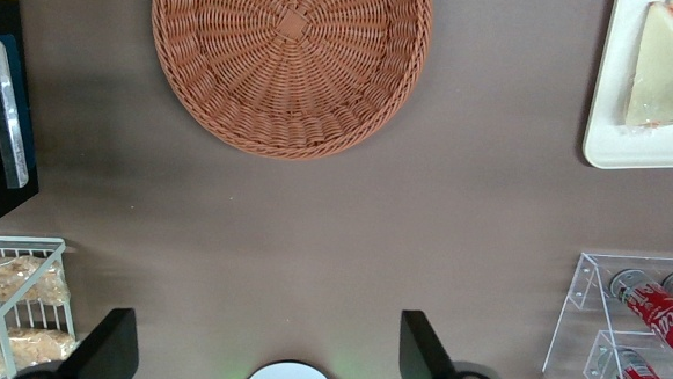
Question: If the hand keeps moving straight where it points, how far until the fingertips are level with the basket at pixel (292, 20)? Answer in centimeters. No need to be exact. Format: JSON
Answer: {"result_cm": 37}

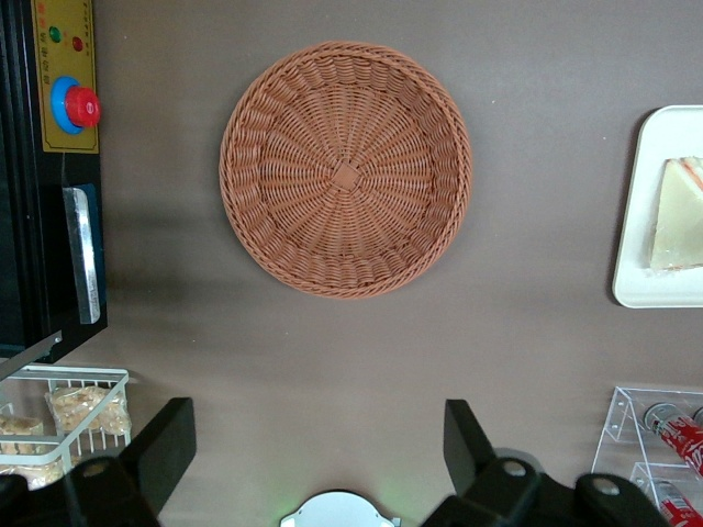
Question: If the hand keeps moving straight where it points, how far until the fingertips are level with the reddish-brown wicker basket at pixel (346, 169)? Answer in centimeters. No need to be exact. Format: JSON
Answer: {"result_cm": 39}

